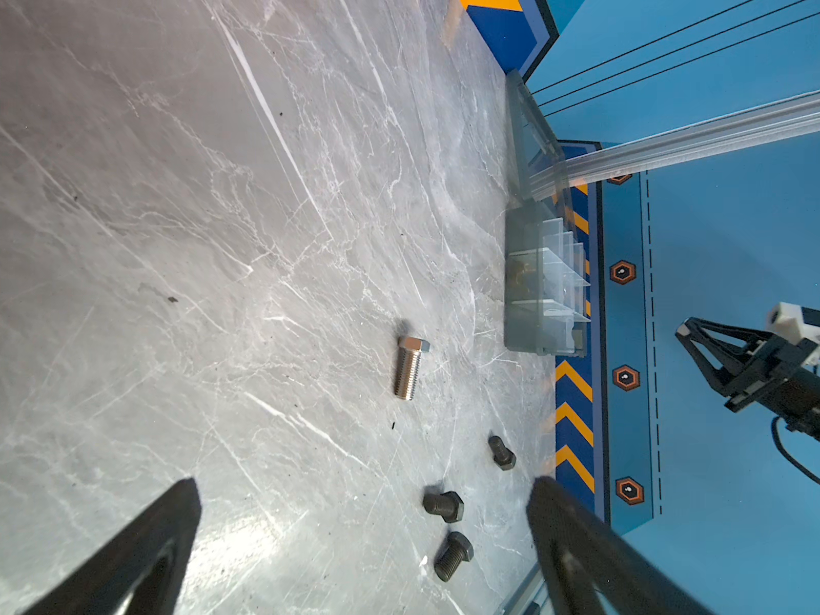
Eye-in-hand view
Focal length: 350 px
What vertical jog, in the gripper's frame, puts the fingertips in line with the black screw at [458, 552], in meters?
Down 0.273 meters.
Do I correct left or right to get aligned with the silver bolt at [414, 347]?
Right.
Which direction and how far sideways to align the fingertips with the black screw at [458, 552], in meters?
Right 0.094 meters.
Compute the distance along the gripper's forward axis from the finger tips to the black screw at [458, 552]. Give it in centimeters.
13.9 centimeters.
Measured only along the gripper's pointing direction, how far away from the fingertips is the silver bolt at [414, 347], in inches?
7.1 inches.
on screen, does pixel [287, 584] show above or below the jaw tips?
Below.
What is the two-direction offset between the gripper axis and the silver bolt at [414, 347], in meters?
Right 0.044 meters; down 0.075 meters.
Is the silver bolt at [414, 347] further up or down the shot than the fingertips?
Up.
